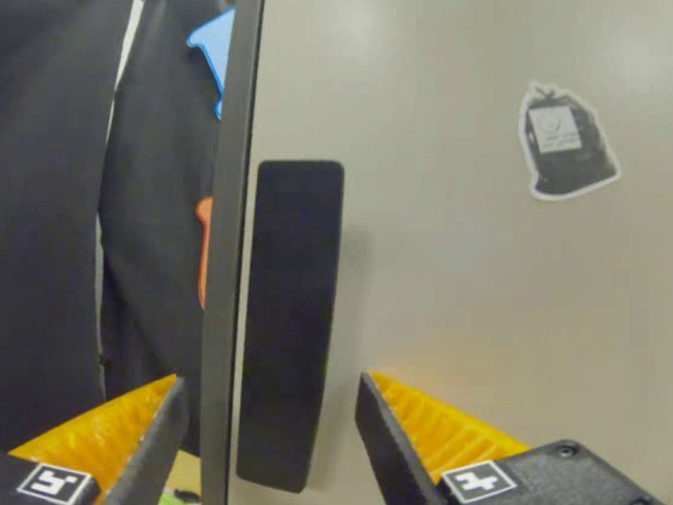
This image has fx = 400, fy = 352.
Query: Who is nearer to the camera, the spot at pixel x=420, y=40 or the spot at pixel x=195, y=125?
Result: The spot at pixel x=420, y=40
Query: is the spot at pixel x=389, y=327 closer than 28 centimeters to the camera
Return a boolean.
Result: True
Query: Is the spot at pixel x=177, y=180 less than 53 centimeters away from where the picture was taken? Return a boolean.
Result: False
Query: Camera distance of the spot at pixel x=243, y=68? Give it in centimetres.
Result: 17.0 centimeters
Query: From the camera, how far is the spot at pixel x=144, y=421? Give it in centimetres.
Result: 10.2 centimeters
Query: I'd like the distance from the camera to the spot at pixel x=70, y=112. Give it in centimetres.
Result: 60.4 centimeters
